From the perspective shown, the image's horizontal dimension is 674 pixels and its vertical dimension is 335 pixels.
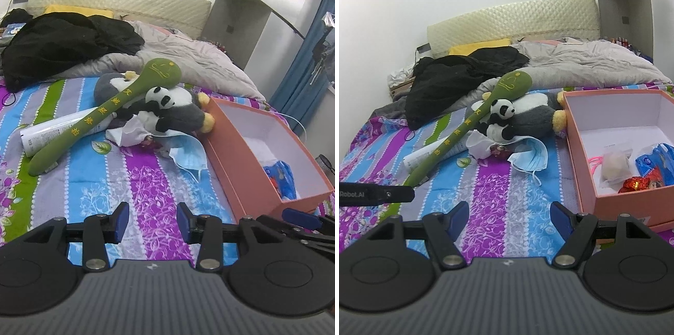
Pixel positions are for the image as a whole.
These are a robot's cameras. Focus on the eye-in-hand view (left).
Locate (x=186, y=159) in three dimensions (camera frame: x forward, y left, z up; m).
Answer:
(0.422, -0.041, 0.018)

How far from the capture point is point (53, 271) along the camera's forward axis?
49mm

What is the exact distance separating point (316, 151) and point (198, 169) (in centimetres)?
235.9

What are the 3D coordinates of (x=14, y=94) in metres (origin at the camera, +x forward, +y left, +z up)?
(0.410, 0.453, 0.215)

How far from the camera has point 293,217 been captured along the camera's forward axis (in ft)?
0.677

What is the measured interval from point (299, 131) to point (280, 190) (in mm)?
2177

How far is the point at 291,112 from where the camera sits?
2.005 m

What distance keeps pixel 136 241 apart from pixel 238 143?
11.06 inches

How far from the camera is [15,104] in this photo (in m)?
0.386

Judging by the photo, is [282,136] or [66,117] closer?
[66,117]

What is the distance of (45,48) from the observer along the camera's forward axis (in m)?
0.404

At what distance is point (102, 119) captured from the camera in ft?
1.240

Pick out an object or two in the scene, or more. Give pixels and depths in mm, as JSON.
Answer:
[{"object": "small panda plush", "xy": [160, 105], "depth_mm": 404}, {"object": "long green plush club", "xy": [107, 108], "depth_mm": 378}, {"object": "white tube", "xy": [50, 134], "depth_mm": 326}, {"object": "striped bedspread", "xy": [102, 190], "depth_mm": 334}, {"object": "crumpled white cloth", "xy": [127, 131], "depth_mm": 370}, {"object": "grey plush", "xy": [184, 115], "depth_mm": 441}]

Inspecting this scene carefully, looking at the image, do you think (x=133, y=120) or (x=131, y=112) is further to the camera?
(x=131, y=112)

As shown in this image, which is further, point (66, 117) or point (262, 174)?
point (66, 117)

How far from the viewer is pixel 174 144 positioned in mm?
435

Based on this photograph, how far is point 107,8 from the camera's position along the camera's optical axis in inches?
49.21

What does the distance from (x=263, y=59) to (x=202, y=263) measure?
7.641 ft
